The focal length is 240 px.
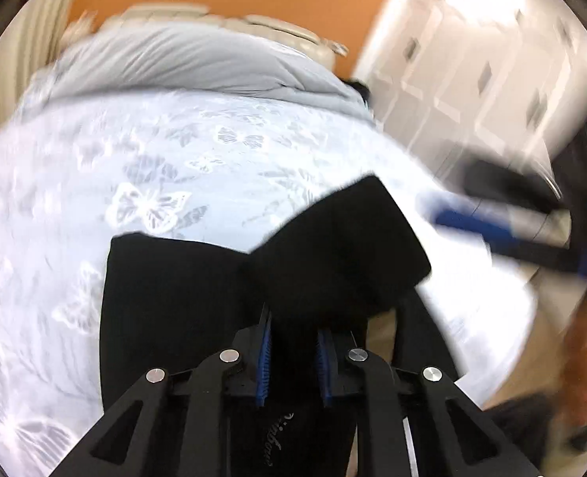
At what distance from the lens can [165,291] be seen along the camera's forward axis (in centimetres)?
15.2

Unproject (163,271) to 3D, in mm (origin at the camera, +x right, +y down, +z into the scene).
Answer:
(-96, 24, 160)

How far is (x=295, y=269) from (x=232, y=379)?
59 mm

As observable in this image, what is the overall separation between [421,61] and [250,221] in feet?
6.82

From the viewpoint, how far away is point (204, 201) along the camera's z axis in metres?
0.31

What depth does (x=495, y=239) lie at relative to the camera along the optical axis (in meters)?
0.11

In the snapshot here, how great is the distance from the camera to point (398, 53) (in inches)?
61.65

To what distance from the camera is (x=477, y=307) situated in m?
0.35

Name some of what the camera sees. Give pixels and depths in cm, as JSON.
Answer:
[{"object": "black fabric pants", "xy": [183, 299], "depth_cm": 15.3}, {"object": "pale butterfly-print bedspread", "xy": [144, 172], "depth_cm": 31.8}, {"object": "rumpled grey duvet", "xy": [199, 62], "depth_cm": 64.1}]

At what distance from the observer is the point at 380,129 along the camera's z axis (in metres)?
1.23

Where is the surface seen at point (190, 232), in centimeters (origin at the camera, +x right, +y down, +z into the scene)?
(-12.0, -0.7, 26.8)

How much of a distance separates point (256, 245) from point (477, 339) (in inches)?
14.90

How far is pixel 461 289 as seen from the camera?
374 mm

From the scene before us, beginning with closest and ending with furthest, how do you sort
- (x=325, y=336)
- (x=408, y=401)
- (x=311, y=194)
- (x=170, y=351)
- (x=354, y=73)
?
(x=408, y=401) < (x=325, y=336) < (x=170, y=351) < (x=311, y=194) < (x=354, y=73)

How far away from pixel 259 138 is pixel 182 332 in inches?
19.19

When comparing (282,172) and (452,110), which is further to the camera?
(452,110)

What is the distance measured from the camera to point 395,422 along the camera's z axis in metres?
0.04

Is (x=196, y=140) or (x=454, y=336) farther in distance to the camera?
(x=196, y=140)
